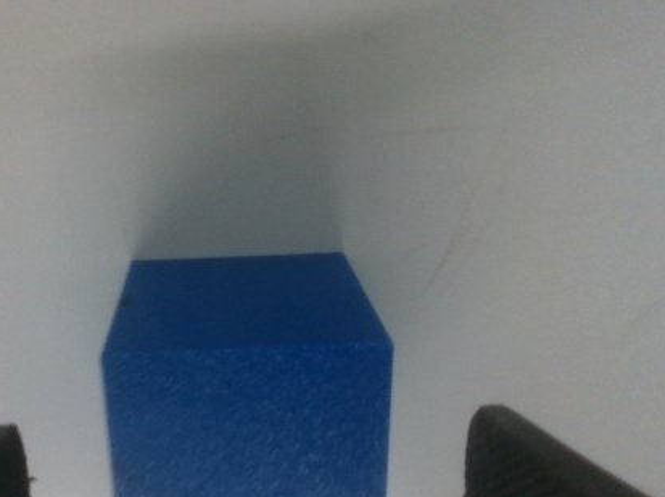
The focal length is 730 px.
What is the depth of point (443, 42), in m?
0.154
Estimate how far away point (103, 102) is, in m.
0.158
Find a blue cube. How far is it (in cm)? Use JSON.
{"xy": [248, 353], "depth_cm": 12.0}
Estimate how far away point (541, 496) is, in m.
0.095
